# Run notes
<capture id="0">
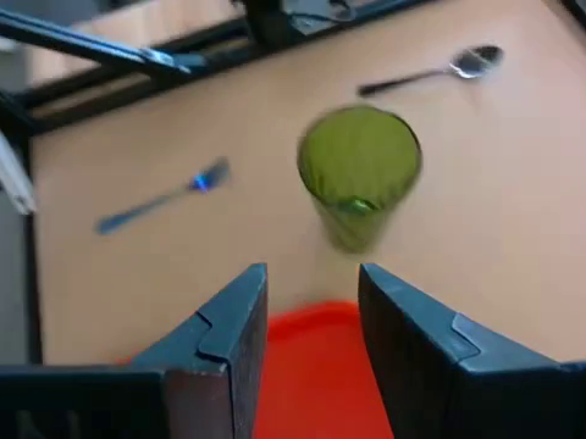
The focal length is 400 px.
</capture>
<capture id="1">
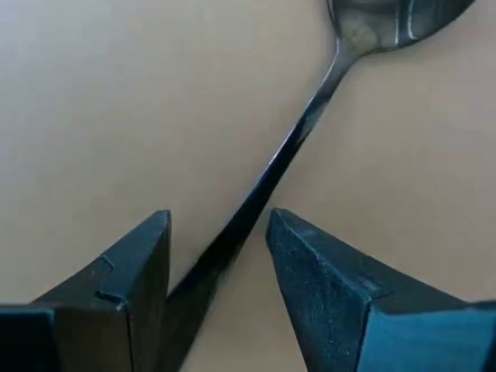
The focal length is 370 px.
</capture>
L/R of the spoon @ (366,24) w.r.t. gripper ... right
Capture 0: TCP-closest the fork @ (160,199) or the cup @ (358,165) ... cup
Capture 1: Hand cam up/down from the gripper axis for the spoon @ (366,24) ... up
